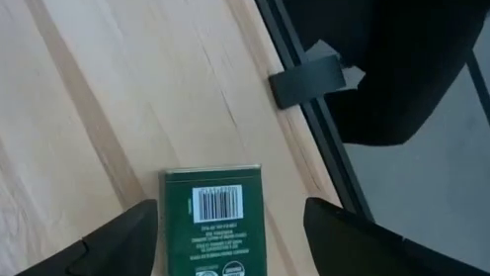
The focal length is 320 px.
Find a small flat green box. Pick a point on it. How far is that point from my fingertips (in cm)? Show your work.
Where the fingertips would meet: pixel (237, 210), depth ~ 11.0 cm
Small flat green box: pixel (215, 239), depth ~ 17.6 cm
Ahead = object depth - fingertip depth = 17.6 - 11.0 = 6.6 cm
Right of the fingertips ~ -0.5 cm
Down from the fingertips ~ 2.8 cm
Total distance = sqrt(ahead**2 + right**2 + down**2) = sqrt(6.6**2 + (-0.5)**2 + 2.8**2) = 7.2 cm
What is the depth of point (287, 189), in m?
0.225
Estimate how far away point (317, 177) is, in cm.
23.3
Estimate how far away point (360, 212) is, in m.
0.244
